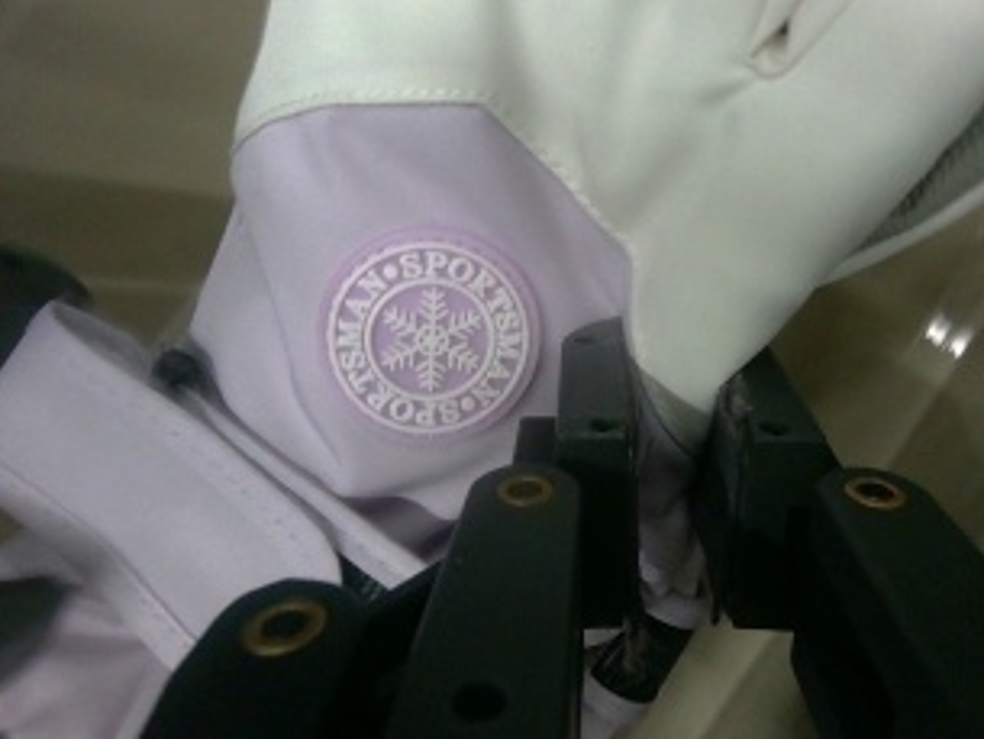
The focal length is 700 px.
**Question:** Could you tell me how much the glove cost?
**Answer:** The price of the glove cannot be determined from the photo.

**Question:** For a 0.01 m opening, is the round snowflake badge at pixel [430, 337] narrow enough?
**Answer:** No

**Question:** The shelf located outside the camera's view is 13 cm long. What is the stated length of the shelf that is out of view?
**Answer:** The stated length of the shelf is 13 cm.

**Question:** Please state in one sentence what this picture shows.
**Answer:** The picture shows a black robotic gripper holding a pale lilac and white glove with a round emblem on it.

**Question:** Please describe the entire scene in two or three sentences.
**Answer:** A glove in white and pale lilac, bearing a round emblem with a snowflake and the word "SPORTSMAN" repeated around it, occupies much of the view. The black jaws of a gripper, with brass-coloured rings at their joints, close on part of the glove from below. A smooth, shiny, brownish-beige surface is visible in the background.

